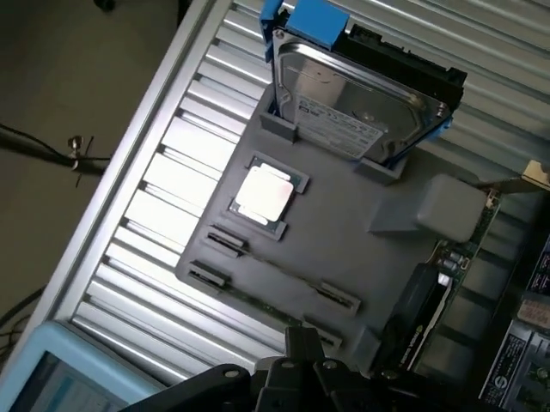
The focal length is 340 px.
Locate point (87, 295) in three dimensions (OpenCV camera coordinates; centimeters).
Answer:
(-18.2, 8.3, 32.6)

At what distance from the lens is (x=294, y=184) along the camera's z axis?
0.994 feet

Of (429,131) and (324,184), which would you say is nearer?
(429,131)

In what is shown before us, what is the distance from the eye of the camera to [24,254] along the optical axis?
1.237 metres

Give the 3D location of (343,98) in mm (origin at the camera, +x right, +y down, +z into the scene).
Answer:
(40, -66, 198)

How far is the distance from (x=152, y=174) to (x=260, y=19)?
0.203 m

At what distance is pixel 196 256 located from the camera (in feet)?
1.026

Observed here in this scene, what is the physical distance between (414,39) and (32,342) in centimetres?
45.0

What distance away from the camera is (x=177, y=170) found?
12.89 inches

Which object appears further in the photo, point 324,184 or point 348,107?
point 324,184

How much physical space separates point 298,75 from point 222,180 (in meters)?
0.147

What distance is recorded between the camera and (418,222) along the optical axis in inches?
6.87

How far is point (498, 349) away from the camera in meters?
0.287

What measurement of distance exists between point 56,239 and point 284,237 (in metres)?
1.233

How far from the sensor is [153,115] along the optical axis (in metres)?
0.339

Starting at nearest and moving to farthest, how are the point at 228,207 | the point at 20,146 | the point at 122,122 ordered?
the point at 228,207 → the point at 20,146 → the point at 122,122

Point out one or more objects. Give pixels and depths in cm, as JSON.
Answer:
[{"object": "square silver processor", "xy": [263, 194], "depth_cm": 30.0}, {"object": "ram", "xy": [263, 299], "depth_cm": 30.7}, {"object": "hard drive", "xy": [351, 104], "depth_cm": 19.9}]

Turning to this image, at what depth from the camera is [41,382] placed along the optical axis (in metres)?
0.286
